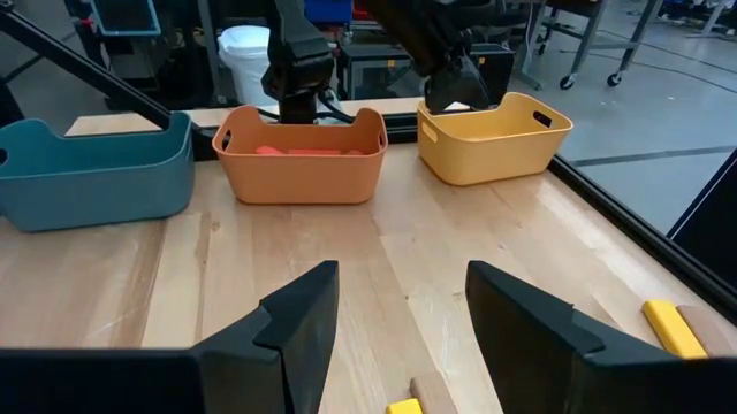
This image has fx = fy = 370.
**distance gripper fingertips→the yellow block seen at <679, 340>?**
35.1 centimeters

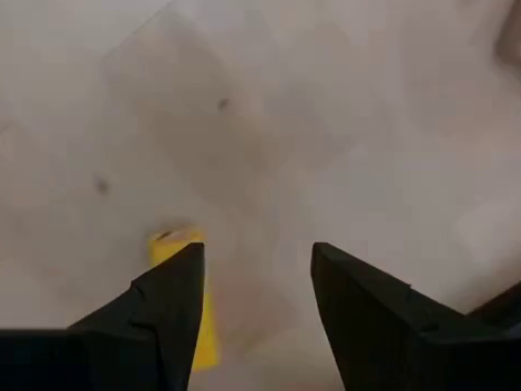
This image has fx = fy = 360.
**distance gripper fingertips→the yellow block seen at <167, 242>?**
7.3 centimeters

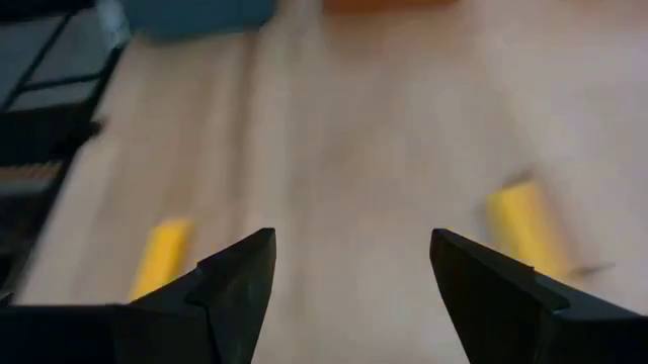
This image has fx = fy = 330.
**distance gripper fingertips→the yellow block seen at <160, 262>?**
18.5 centimeters

